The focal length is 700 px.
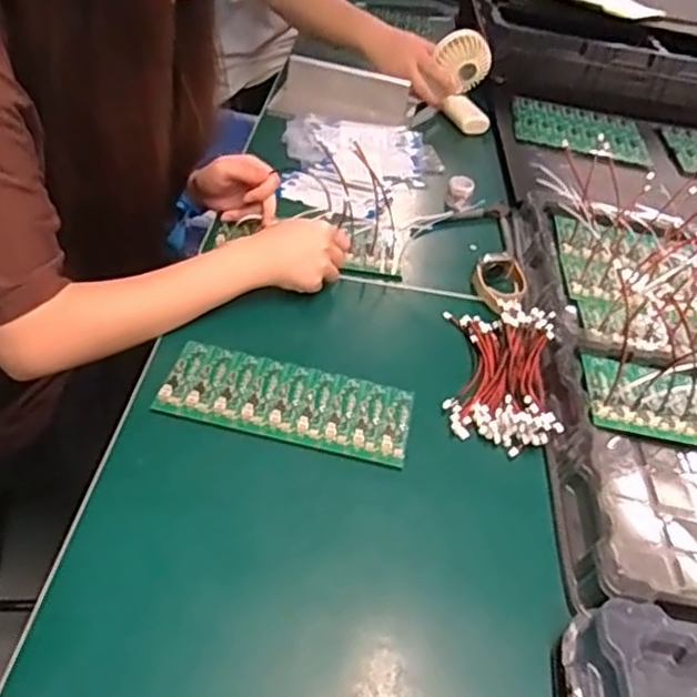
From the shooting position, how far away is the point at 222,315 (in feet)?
2.077

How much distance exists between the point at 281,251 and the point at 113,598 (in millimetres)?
329

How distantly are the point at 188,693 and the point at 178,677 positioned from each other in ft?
0.036

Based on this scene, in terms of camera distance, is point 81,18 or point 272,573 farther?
point 81,18

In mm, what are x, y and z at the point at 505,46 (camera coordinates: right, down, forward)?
(245, -471, 1089)

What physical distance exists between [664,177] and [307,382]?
694mm

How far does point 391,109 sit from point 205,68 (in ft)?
1.252

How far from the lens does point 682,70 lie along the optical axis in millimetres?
1103

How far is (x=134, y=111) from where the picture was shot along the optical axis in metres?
0.595

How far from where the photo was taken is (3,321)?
0.539m

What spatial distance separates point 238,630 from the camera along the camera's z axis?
41.9cm

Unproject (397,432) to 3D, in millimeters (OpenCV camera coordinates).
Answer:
(39, 66, 550)

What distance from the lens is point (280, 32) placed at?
1412mm

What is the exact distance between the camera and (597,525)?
18.47 inches

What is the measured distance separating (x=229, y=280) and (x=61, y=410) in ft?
0.852

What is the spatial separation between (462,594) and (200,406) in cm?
23.6

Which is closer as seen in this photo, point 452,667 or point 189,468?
point 452,667

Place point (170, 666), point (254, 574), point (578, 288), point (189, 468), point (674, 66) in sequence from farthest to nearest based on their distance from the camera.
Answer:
point (674, 66), point (578, 288), point (189, 468), point (254, 574), point (170, 666)

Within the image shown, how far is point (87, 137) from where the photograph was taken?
0.604 metres

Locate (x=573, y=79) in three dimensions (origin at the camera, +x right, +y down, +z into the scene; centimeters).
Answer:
(36.2, -43.3, 112.6)

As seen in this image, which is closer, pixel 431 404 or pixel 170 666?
pixel 170 666

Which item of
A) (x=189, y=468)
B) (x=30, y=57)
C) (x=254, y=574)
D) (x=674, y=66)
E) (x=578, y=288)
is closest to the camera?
(x=254, y=574)

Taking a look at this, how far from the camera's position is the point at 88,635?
404mm
